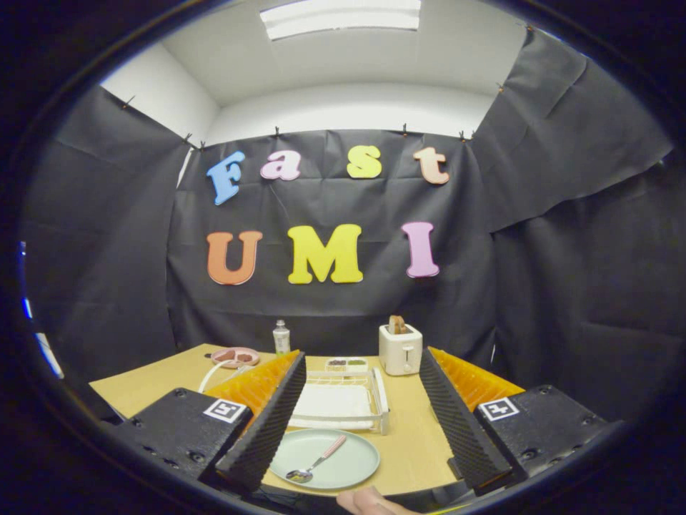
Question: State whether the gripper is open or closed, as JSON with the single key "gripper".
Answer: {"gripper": "open"}

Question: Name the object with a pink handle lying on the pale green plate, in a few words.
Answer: A metal spoon

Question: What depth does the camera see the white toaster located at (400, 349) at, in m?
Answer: About 0.667 meters

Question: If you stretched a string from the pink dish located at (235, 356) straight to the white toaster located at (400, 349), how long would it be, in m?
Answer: About 0.632 meters

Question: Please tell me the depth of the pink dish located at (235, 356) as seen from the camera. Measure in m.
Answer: About 0.760 meters

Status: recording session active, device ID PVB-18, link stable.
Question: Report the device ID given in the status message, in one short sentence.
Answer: The device ID is PVB-18.

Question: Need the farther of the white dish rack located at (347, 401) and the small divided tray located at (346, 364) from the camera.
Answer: The small divided tray

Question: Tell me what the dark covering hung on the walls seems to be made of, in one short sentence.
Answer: It seems to be made of black fabric.

